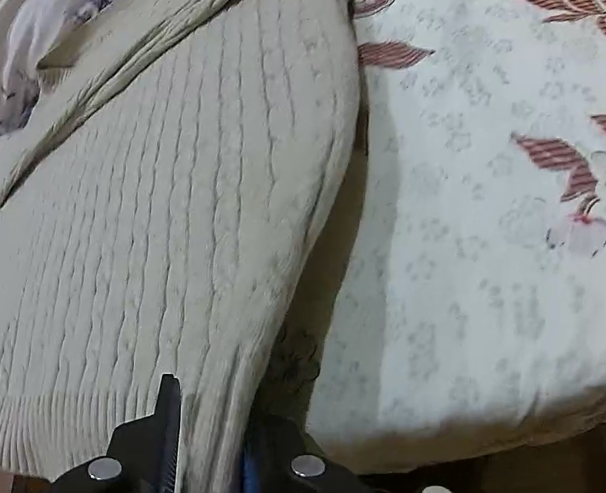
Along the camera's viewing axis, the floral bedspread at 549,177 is one hundred three millimetres out.
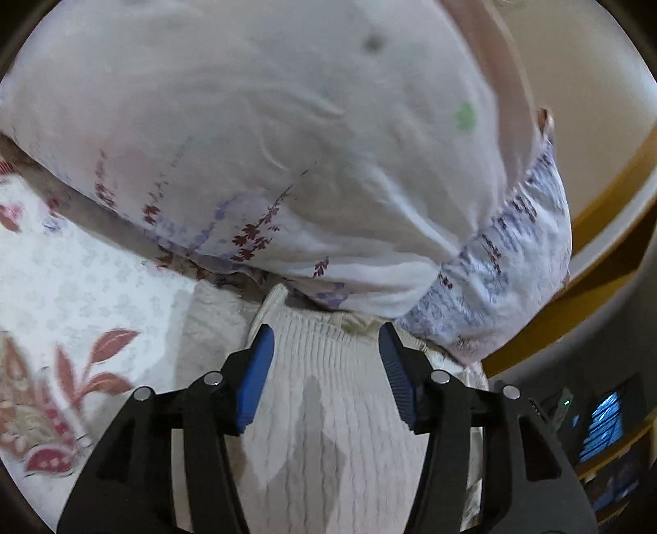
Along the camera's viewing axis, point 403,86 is ninety-eight millimetres out.
